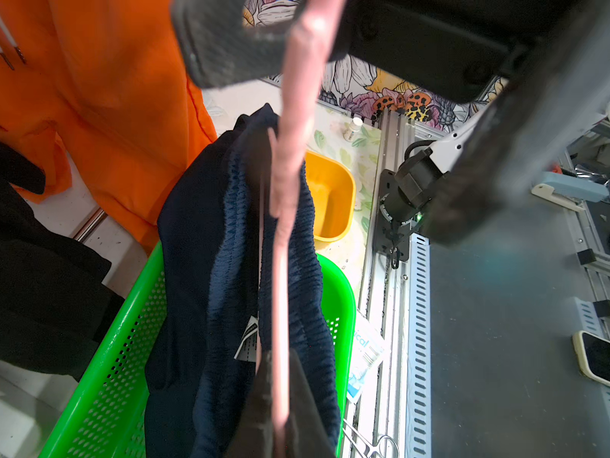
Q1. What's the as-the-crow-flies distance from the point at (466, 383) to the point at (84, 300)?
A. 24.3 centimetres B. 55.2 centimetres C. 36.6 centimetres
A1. B.

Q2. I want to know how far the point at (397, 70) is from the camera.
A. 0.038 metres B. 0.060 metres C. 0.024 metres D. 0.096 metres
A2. D.

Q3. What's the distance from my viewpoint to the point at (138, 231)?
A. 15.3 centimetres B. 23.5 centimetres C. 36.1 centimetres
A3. C.

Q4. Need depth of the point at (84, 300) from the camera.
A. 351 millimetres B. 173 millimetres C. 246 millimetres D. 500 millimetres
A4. C.

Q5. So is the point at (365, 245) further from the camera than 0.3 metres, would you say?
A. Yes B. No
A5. A.

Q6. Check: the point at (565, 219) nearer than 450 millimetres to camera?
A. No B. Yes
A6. A.

